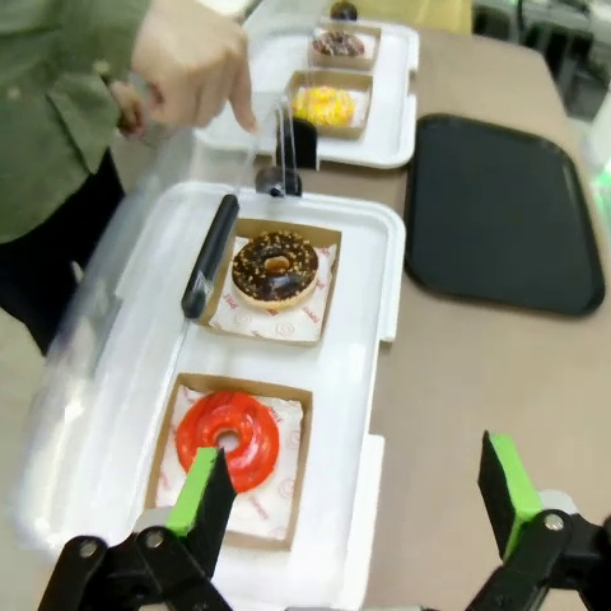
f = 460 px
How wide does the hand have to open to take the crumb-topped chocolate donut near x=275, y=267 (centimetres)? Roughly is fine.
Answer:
roughly 9 centimetres
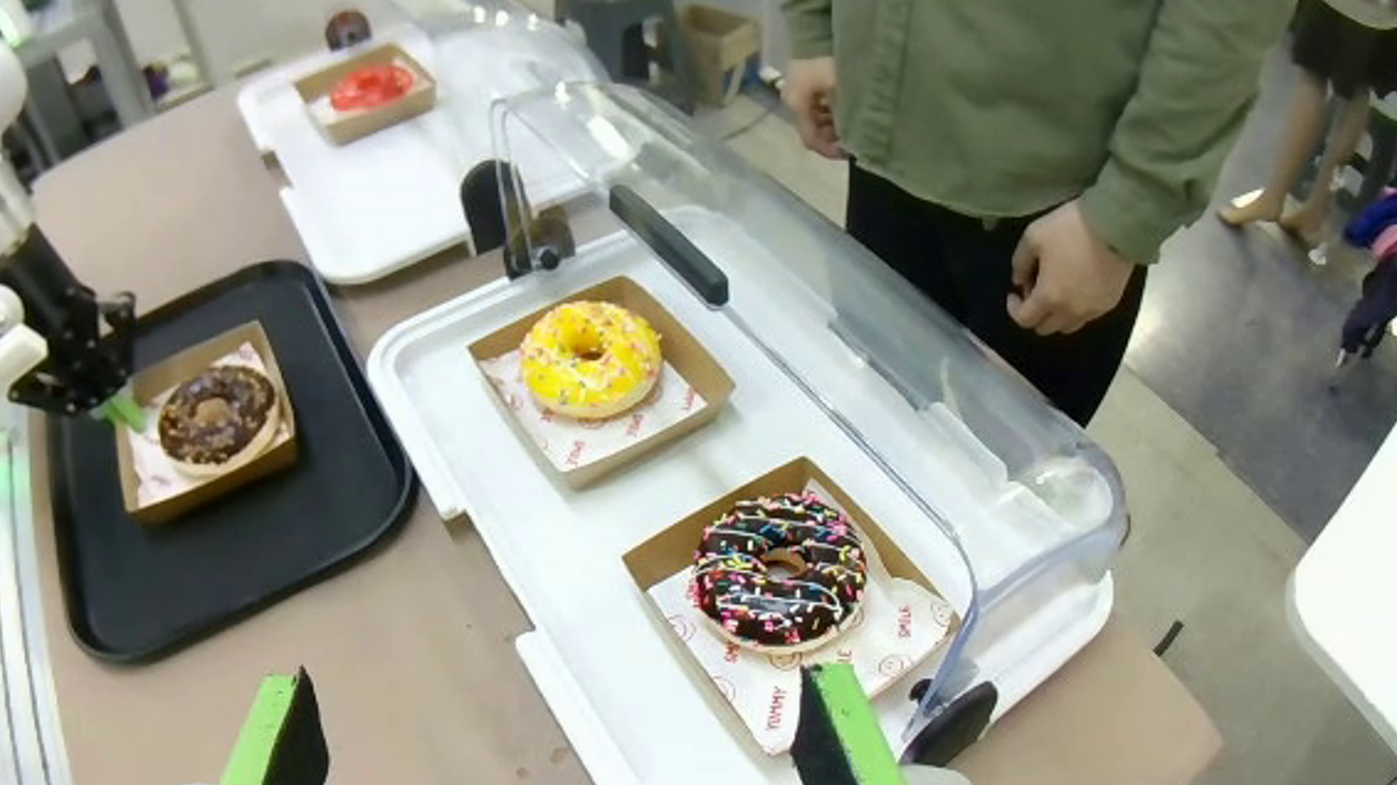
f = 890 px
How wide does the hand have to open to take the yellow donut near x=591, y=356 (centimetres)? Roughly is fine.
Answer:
roughly 9 centimetres
